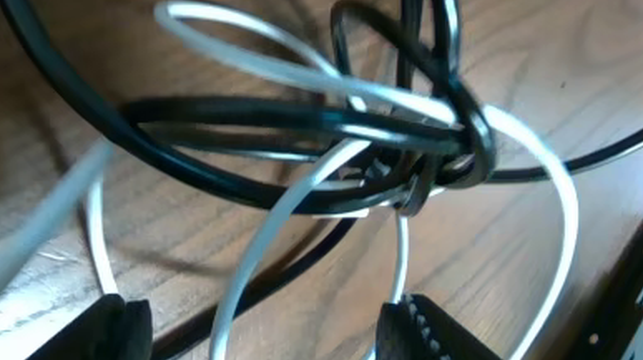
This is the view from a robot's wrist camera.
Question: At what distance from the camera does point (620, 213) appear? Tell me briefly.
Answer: About 0.411 meters.

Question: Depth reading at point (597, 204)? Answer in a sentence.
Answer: The depth is 0.372 meters.

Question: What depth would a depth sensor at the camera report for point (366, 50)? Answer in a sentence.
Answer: That's 0.184 meters.

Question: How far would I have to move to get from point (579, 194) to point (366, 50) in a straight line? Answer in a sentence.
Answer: The distance is about 0.221 meters.

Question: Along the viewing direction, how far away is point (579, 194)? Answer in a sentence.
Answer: That's 0.347 meters.

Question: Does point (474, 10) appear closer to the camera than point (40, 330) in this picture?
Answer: no

